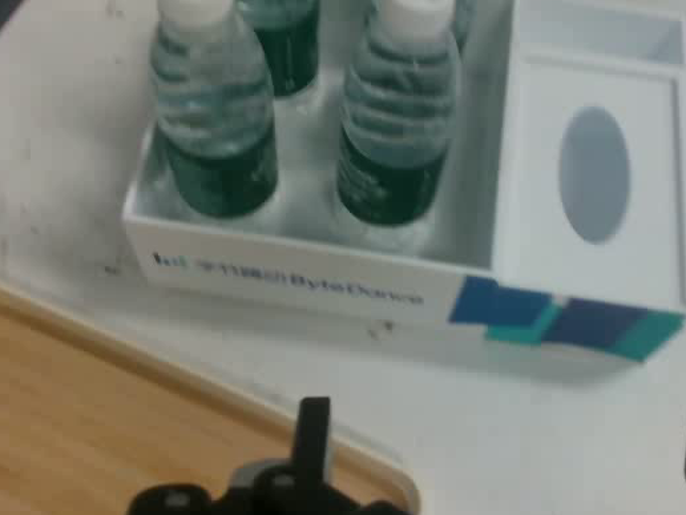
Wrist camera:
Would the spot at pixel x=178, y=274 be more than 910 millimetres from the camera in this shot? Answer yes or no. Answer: no
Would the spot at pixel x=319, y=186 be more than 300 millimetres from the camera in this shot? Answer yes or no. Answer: yes
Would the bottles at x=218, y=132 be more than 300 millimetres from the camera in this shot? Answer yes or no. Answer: yes
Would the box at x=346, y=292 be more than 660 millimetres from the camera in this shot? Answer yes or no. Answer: no
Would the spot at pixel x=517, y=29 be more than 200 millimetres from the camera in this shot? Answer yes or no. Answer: yes
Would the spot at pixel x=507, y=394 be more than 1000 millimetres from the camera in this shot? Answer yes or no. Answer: no
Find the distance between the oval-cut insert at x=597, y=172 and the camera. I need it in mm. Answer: 437
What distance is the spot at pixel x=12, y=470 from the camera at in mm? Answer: 426
